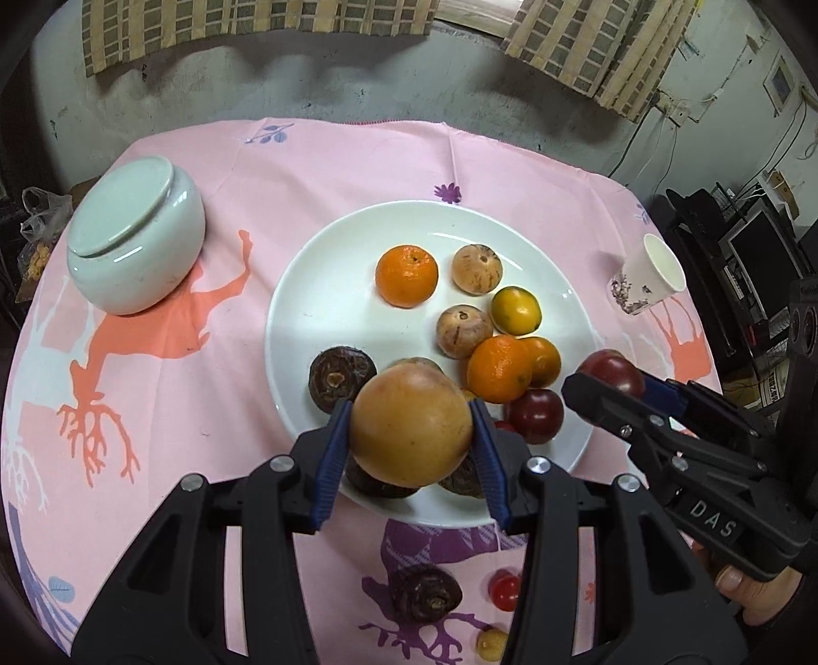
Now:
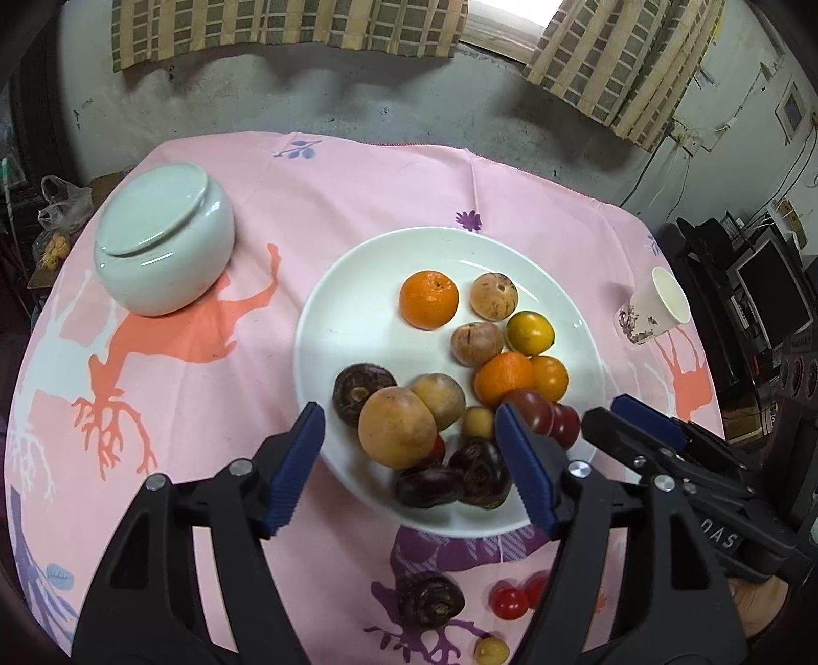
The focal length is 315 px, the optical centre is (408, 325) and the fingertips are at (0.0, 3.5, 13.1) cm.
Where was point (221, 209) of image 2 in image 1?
[189, 199]
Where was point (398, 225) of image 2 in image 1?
[373, 201]
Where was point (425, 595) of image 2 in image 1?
[419, 590]
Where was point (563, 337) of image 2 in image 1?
[552, 309]
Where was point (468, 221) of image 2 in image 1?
[447, 194]
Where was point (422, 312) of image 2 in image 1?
[399, 289]
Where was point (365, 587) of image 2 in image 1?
[356, 583]
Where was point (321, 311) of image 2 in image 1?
[294, 295]
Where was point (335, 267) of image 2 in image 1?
[307, 248]
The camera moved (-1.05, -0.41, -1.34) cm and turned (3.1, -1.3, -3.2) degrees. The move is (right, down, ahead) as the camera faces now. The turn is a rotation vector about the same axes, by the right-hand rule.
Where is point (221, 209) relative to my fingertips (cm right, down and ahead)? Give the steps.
Same point in image 1: (189, 199)
Lens distortion: too large to triangulate
Depth by eye: about 21.0 cm
Right of the camera: about -15.2 cm
Down from the camera: about -9.4 cm
From the fingertips = (right, down, depth) - fingertips = (-15.2, -9.4, 21.0) - (0.0, 3.5, 13.1) = (-15.2, -12.9, 7.9) cm
Between the fingers? no
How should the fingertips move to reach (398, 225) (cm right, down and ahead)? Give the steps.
Same point in image 1: (373, 201)
Lens distortion: too large to triangulate
Depth by eye: about 30.0 cm
Right of the camera: about -1.0 cm
Down from the camera: about -9.9 cm
From the fingertips = (right, down, depth) - fingertips = (-1.0, -9.9, 30.0) - (0.0, 3.5, 13.1) = (-1.0, -13.4, 16.9) cm
Between the fingers? no
